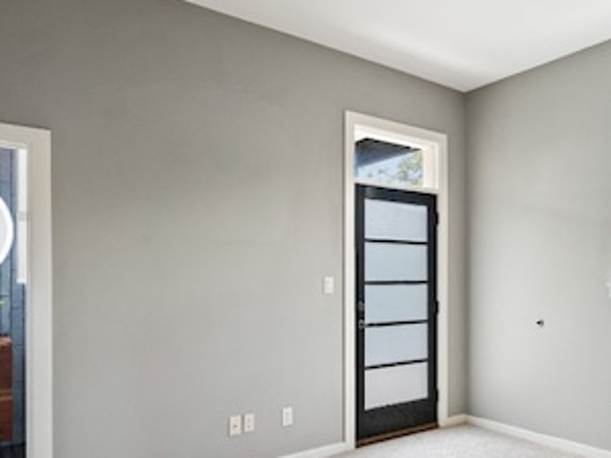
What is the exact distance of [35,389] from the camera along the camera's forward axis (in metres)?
2.96

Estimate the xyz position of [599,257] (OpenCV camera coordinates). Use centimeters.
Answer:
(199, 19, 359)

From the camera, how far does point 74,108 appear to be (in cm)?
323

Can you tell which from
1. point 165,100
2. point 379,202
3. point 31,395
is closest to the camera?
point 31,395

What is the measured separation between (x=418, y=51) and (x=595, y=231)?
1761 millimetres

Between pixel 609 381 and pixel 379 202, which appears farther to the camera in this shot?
pixel 379 202

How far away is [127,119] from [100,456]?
1838mm

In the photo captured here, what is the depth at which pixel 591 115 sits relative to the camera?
12.3 feet

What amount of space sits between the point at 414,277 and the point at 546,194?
1.20 metres

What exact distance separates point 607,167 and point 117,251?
308 cm

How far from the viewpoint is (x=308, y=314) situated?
3887mm

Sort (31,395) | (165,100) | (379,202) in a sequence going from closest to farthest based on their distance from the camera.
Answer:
(31,395) → (165,100) → (379,202)

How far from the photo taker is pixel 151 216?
11.1 feet

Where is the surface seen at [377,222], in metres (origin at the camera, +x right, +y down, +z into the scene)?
(0.58, -0.04, 4.33)

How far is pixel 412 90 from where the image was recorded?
4.53m

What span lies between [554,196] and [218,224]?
235 centimetres

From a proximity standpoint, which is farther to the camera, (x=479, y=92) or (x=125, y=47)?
(x=479, y=92)

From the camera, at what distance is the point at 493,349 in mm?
4367

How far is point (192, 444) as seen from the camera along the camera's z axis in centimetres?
337

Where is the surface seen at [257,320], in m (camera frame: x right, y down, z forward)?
(-0.28, 0.60, 3.67)

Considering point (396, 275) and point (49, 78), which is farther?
point (396, 275)

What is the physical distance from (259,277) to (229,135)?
0.91 m

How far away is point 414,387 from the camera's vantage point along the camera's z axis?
4388mm
